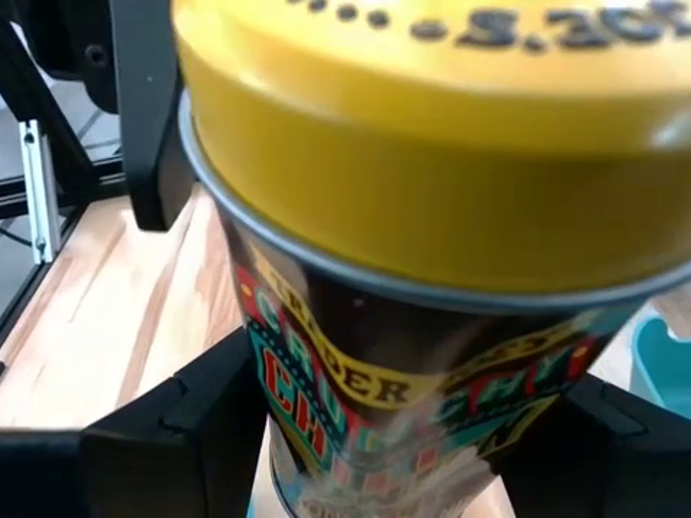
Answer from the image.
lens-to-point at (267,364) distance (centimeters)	7
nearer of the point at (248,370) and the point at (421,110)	point at (421,110)
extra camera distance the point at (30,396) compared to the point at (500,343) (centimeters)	28
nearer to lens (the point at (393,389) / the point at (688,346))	point at (393,389)
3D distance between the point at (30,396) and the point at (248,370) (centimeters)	34
